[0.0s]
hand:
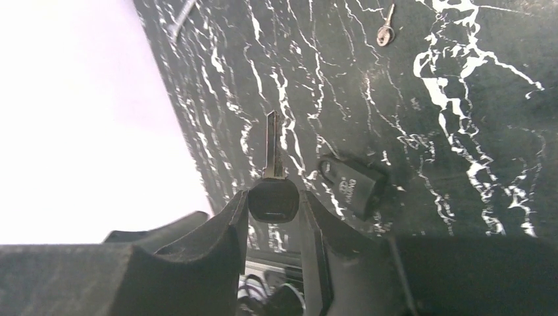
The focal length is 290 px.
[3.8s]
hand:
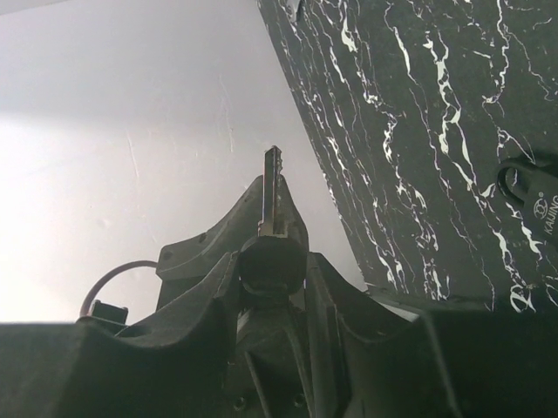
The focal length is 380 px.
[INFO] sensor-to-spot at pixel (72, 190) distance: 27 in
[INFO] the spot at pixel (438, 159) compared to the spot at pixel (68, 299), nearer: the spot at pixel (438, 159)
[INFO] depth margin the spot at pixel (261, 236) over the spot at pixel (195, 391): 3 in
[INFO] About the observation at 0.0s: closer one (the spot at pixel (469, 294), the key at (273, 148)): the spot at pixel (469, 294)
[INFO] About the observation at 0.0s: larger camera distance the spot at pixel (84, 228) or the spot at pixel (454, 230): the spot at pixel (84, 228)
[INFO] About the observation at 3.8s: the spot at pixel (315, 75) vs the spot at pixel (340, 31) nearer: the spot at pixel (340, 31)
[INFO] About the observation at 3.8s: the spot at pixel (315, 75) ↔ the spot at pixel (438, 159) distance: 11 in
